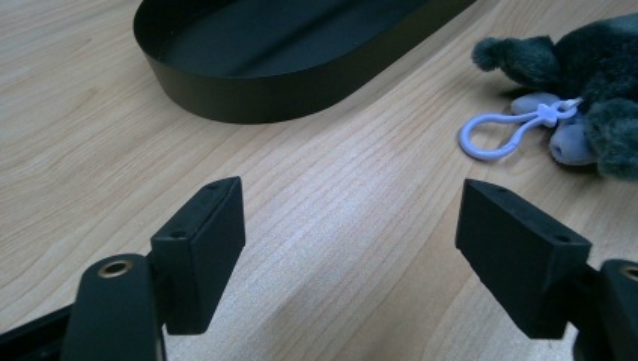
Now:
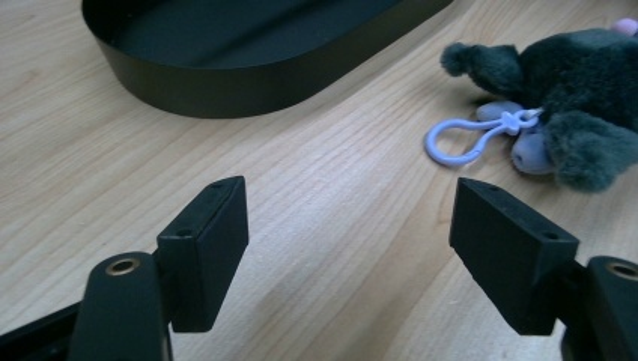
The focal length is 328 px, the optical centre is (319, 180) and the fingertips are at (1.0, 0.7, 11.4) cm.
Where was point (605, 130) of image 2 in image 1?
out of view
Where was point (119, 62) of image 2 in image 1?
[165, 76]
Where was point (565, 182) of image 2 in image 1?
[608, 172]
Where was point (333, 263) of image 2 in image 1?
[373, 257]
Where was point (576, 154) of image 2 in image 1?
[620, 143]
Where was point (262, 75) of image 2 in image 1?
[297, 81]
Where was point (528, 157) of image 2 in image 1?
[568, 148]
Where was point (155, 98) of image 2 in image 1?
[198, 107]
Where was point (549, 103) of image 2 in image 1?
[589, 92]
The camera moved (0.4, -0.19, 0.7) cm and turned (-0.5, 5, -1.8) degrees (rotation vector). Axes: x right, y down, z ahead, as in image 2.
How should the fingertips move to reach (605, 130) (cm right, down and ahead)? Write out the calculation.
In image 1: out of view, so can't triangulate
Depth by eye: about 12.7 cm
Right of the camera = (x - centre x) * depth / focal length = (605 - 319) * 12.7 / 328 = 11.1 cm
Down from the camera = (y - centre y) * depth / focal length = (130 - 180) * 12.7 / 328 = -1.9 cm
From the fingertips = (right, down, depth) - fingertips = (11.1, -1.9, 12.7) - (1.0, 0.7, 11.4) = (10.1, -2.6, 1.3) cm
Between the fingers? no
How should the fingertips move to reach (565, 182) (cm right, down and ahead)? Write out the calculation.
In image 1: (608, 172)
Lens distortion: small
Without the rotation = (608, 172) rotated by (0.5, -5, 1.8) degrees = (561, 178)
Parallax in x = 561 - 565 = -4 px, too small to triangulate
Depth by eye: about 12.3 cm
Right of the camera = (x - centre x) * depth / focal length = (565 - 319) * 12.3 / 328 = 9.2 cm
Down from the camera = (y - centre y) * depth / focal length = (182 - 180) * 12.3 / 328 = 0.1 cm
From the fingertips = (right, down, depth) - fingertips = (9.2, 0.1, 12.3) - (1.0, 0.7, 11.4) = (8.2, -0.6, 0.9) cm
Between the fingers? no
